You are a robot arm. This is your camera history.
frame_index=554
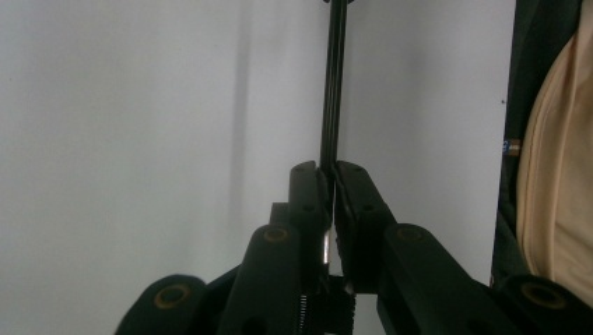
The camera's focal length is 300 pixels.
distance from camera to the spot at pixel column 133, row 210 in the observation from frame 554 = 15.6cm
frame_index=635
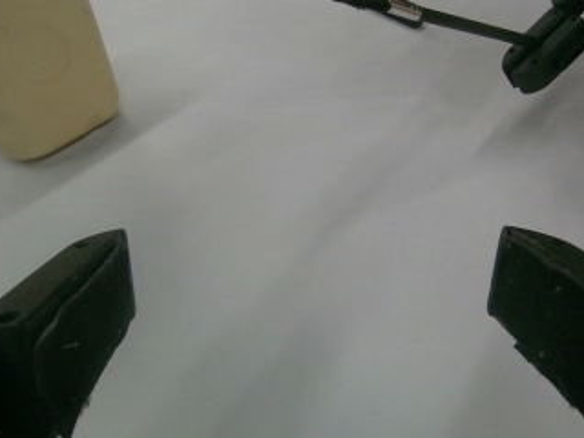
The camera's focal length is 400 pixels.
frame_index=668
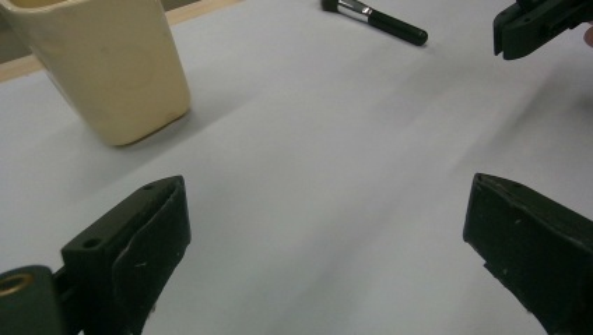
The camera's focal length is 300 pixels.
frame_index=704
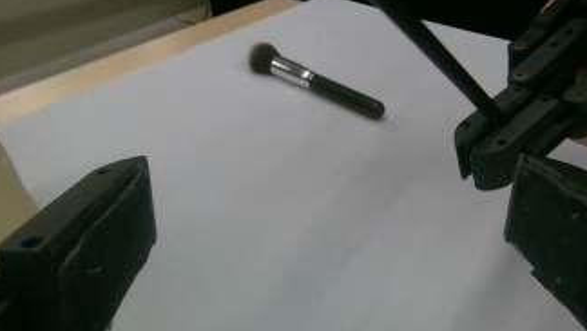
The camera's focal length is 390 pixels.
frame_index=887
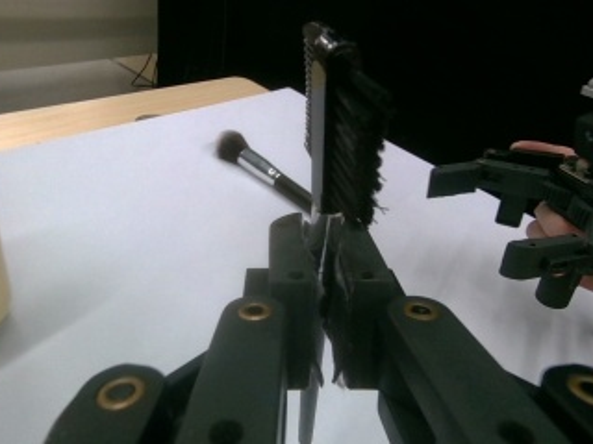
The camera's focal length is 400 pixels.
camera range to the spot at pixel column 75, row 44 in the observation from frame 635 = 20.9cm
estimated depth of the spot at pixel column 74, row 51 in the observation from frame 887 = 146.4cm
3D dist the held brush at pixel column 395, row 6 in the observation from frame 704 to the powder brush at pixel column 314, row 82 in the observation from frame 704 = 27.7cm
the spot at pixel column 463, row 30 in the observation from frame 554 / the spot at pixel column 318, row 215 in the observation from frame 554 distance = 16.3cm
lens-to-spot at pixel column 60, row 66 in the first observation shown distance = 15.6cm
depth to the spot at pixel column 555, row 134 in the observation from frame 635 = 27.9cm
